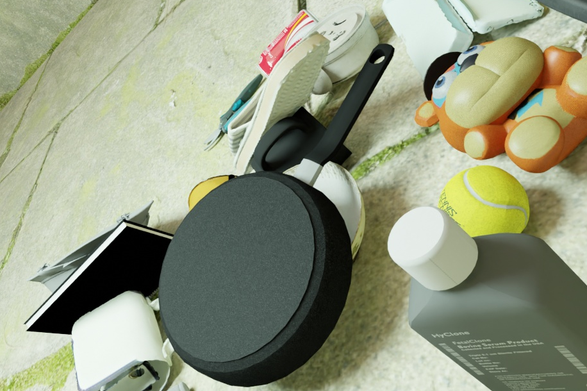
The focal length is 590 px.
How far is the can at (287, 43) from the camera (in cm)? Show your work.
Edges: (311, 14), (259, 70)
Actual span ≈ 10.9 cm
Span in pixels = √((311 − 259)² + (70 − 14)²) = 76 px
Depth = focal length × actual span / span in pixels = 590 × 10.9 / 76 = 84.6 cm
